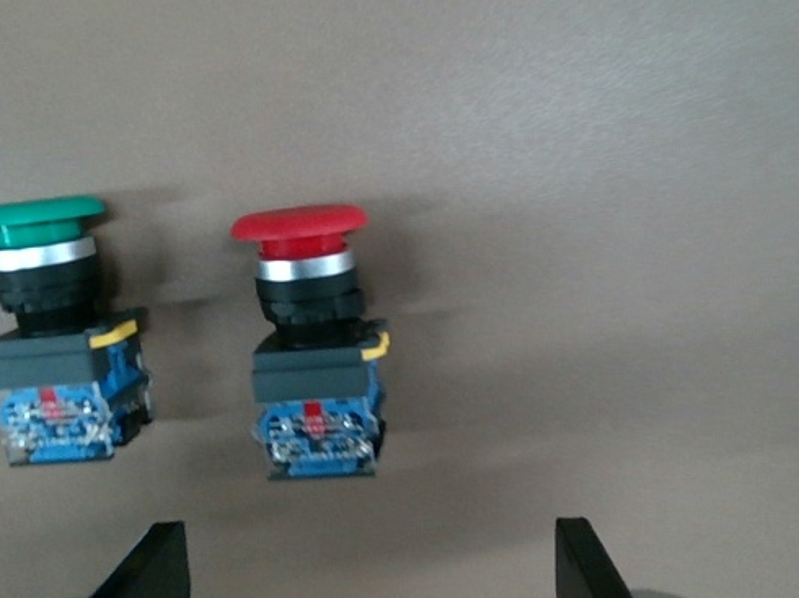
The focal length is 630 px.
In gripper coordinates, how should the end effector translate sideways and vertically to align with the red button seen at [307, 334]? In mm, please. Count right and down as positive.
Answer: -20, -47
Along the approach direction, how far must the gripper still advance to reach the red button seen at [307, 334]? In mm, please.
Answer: 28
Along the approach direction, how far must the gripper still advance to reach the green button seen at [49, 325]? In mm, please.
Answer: 31
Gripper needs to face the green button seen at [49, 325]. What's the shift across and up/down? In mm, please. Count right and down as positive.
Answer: -98, -50
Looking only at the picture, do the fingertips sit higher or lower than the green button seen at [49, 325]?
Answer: lower
